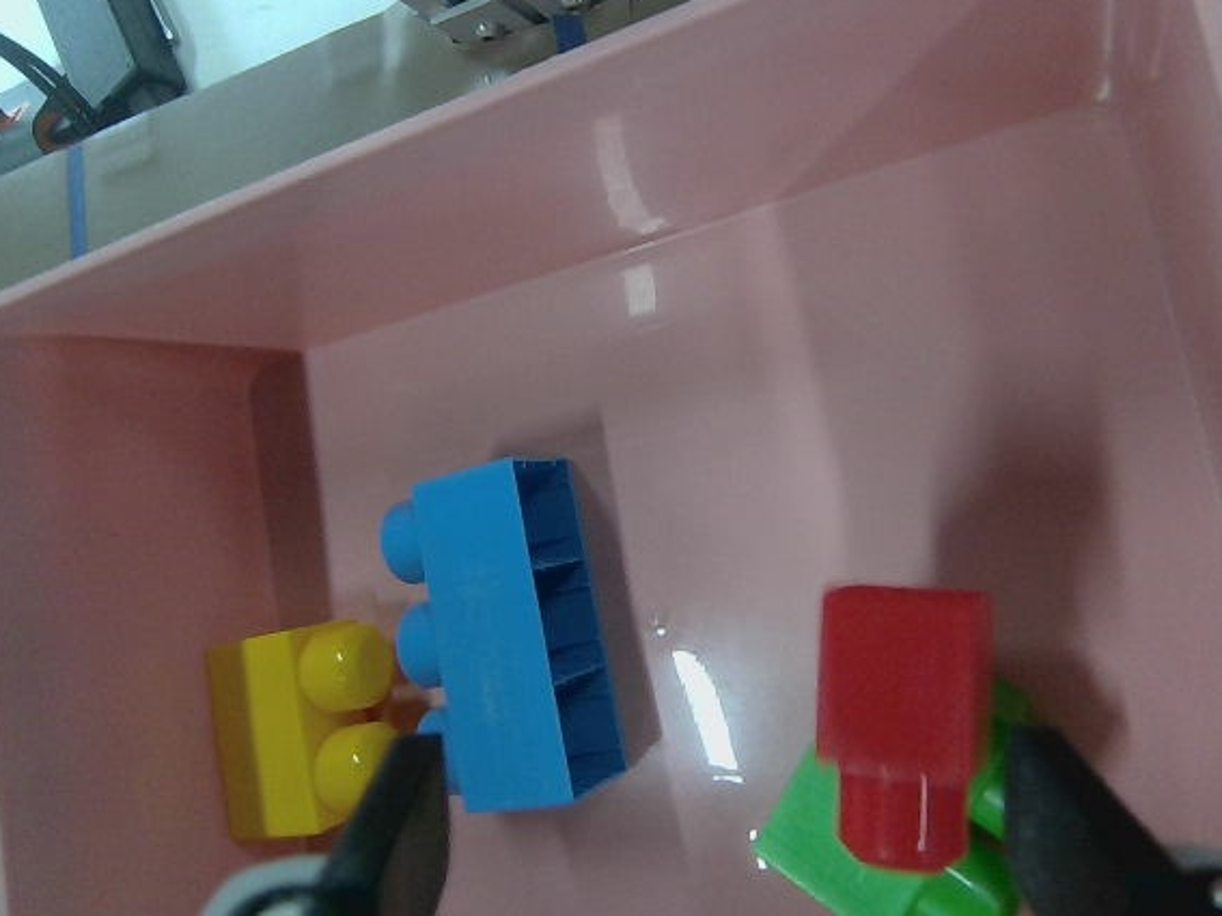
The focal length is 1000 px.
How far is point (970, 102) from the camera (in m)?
0.24
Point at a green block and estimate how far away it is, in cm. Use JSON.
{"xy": [798, 841], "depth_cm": 24.4}
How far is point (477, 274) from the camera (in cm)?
31.2
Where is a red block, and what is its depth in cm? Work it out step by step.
Pixel: (904, 651)
Opposite edges: (896, 866), (909, 588)
Span in pixels = √((909 - 896)² + (866 - 588)²) = 278 px
Real span ≈ 5.6 cm
Depth = focal length × real span / span in pixels = 1000 × 5.6 / 278 = 20.1 cm
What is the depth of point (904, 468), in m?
0.27
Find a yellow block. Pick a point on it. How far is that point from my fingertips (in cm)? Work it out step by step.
Where the fingertips would meet: at (720, 759), depth ≈ 16.0 cm
Yellow block: at (289, 688), depth ≈ 31.7 cm
Ahead = object depth - fingertip depth = 31.7 - 16.0 = 15.7 cm
Right of the fingertips ≈ -12.5 cm
Down from the fingertips ≈ 3.4 cm
Straight-line distance = √(ahead² + right² + down²) = √(15.7² + (-12.5)² + 3.4²) = 20.4 cm
